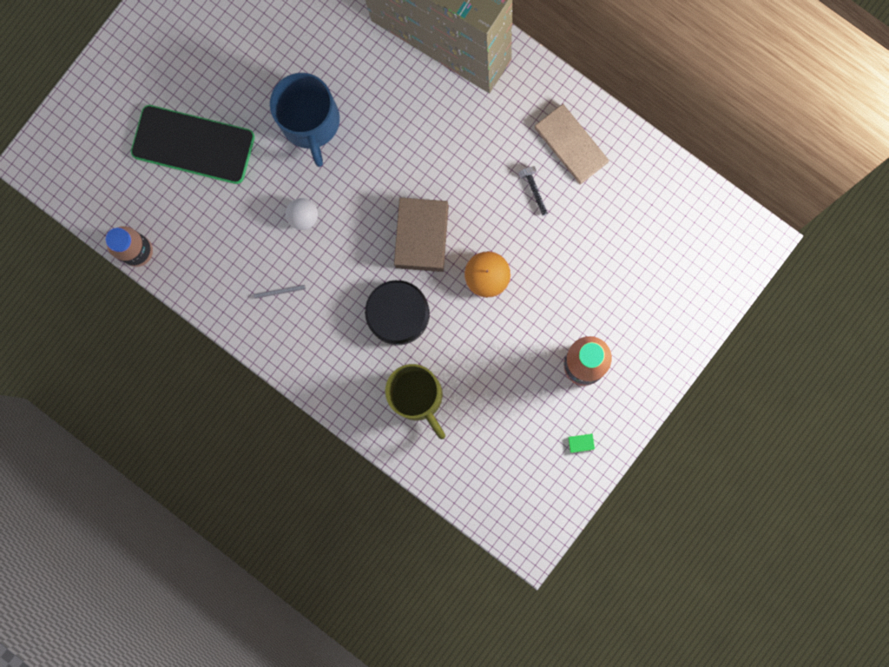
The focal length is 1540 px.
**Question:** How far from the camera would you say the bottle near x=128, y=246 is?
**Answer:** 1.99 m

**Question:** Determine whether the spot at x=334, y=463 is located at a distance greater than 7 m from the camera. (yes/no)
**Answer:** no

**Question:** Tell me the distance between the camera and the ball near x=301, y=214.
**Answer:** 2.04 m

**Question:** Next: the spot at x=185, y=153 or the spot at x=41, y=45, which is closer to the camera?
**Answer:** the spot at x=185, y=153

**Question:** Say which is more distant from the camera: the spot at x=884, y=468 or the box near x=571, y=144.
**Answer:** the spot at x=884, y=468

